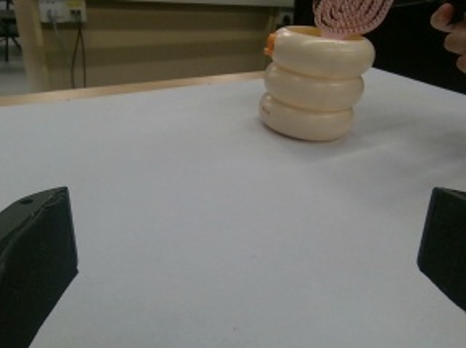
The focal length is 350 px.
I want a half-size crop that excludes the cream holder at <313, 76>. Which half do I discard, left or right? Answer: right
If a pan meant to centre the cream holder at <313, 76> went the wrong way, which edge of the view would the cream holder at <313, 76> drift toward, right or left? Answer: right
